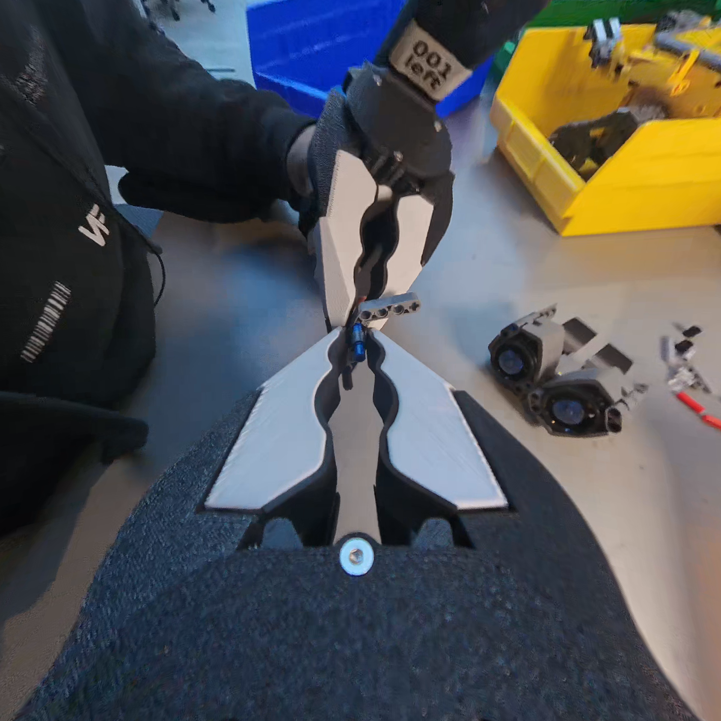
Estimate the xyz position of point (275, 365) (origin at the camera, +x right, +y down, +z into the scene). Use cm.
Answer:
(-6.4, 0.4, 22.7)

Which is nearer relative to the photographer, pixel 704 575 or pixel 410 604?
pixel 410 604

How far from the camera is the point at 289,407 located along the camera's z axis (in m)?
0.088

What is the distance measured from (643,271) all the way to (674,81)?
15.0cm

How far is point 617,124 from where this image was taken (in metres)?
0.284

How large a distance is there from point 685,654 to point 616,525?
0.056m

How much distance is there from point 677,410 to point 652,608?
0.428 feet

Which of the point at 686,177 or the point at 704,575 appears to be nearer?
the point at 704,575

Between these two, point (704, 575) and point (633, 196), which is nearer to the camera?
point (704, 575)

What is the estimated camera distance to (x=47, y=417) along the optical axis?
0.140m

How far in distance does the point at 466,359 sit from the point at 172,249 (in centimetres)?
29.0

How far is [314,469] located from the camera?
0.070 metres

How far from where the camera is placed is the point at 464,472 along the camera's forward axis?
70mm

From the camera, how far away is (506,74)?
0.343m

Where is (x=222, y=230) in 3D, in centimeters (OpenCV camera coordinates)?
(-14.0, -13.1, 30.6)

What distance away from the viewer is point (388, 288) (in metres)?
0.164

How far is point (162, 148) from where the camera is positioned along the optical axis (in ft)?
0.884

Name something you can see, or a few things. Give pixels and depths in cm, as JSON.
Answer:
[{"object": "blue bin", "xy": [312, 47], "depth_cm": 42.5}, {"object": "blue pin", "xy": [358, 343], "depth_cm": 14.5}, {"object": "yellow bin", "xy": [663, 175], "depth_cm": 25.3}]
